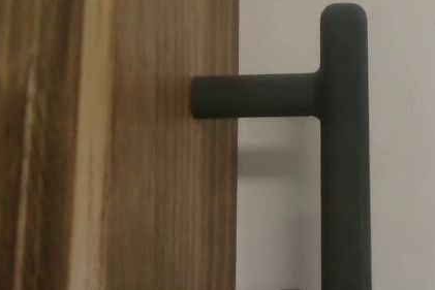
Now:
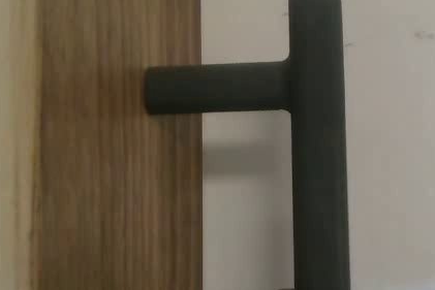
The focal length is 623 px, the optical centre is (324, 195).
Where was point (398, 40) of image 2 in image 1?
out of view
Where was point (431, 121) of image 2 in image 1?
out of view
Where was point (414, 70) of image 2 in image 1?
out of view
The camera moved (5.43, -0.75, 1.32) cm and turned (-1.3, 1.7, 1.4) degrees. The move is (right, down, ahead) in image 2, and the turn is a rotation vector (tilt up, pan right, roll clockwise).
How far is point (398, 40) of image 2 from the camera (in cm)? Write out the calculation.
Match in image 1: out of view, so can't triangulate
Depth ~ 23.9 cm
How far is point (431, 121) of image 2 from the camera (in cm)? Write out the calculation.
Match in image 1: out of view, so can't triangulate
Depth ~ 23.4 cm
